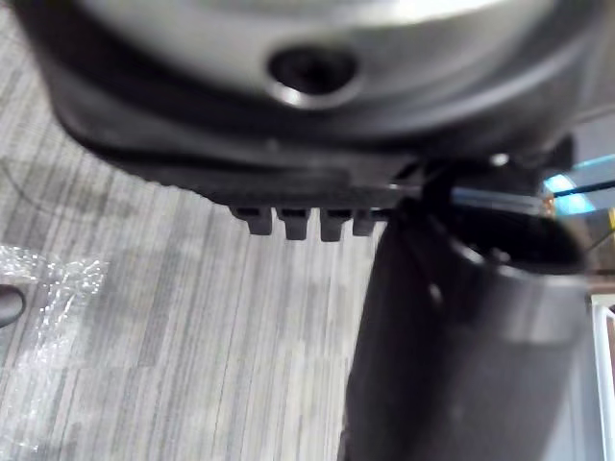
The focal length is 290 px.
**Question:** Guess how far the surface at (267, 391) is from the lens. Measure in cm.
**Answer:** I'd say 68.8 centimetres.

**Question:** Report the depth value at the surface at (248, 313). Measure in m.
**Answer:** The depth is 0.699 metres.

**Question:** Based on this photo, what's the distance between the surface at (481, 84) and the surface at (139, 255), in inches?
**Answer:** About 27.5 inches, straight-line.

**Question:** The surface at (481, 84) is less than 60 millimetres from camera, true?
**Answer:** Yes

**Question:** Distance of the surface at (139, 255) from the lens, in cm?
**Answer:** It's roughly 60.8 centimetres from the lens.

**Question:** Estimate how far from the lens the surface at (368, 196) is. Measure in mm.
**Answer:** It's about 75 millimetres away.

